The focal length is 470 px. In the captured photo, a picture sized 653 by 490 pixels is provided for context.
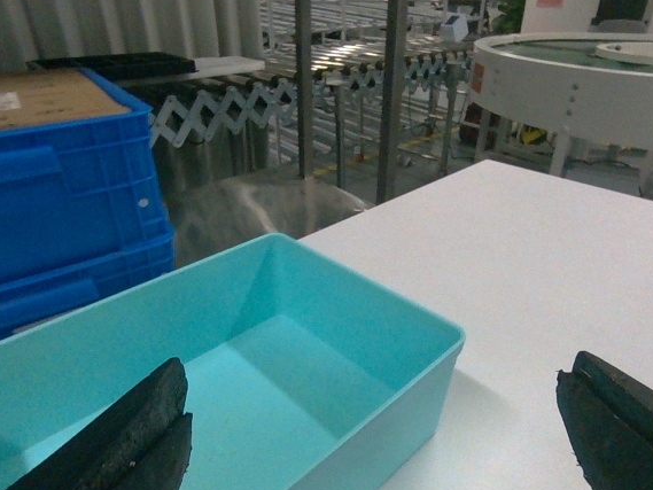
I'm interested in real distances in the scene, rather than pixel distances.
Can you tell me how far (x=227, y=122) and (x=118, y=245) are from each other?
3.737 ft

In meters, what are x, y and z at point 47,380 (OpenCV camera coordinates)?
(-0.227, 0.111, 0.379)

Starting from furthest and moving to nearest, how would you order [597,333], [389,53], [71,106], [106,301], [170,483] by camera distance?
1. [389,53]
2. [71,106]
3. [597,333]
4. [106,301]
5. [170,483]

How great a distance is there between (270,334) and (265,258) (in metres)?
0.084

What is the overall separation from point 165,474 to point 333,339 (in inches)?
14.18

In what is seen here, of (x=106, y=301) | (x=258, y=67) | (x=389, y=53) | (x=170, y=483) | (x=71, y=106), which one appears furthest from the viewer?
(x=258, y=67)

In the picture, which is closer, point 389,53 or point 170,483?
point 170,483

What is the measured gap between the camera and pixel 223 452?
1.225 feet

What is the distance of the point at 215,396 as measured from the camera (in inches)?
16.85

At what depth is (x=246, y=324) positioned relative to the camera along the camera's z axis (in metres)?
0.502

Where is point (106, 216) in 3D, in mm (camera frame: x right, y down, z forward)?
(-258, -33, 551)

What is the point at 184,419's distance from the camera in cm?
10.1

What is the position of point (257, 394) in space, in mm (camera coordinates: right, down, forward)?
(-64, 139, 428)

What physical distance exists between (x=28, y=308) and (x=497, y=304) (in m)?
0.538

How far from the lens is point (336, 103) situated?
1922mm

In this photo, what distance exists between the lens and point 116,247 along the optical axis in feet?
1.880

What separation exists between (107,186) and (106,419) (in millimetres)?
513

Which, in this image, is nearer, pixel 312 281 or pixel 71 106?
pixel 312 281

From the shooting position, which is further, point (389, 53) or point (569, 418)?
point (389, 53)

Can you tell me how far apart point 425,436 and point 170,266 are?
1.344ft

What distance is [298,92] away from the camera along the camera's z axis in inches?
59.25

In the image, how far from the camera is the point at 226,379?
447mm

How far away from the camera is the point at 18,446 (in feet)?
1.246
